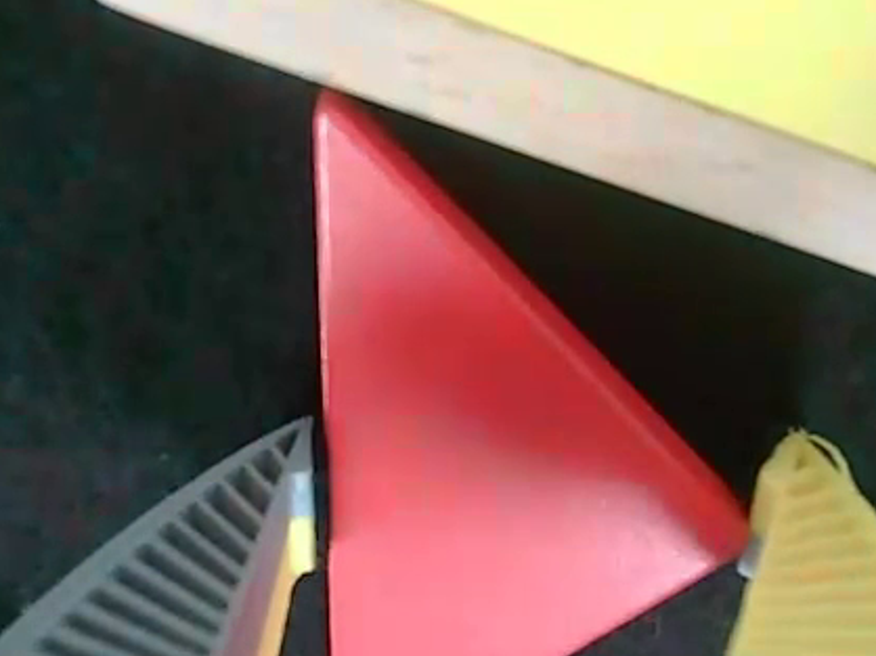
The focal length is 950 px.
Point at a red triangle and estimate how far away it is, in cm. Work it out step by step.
Position in the image: (518, 508)
Edges: (328, 437), (667, 426)
Size in the image = √((667 − 328)² + (437 − 426)²) = 339 px
Physical size ≈ 3.6 cm
Depth = focal length × physical size ÷ size in the image = 950 × 3.6 ÷ 339 = 10.1 cm
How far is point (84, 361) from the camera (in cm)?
11.3
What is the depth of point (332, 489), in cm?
10.9
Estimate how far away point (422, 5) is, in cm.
8.7
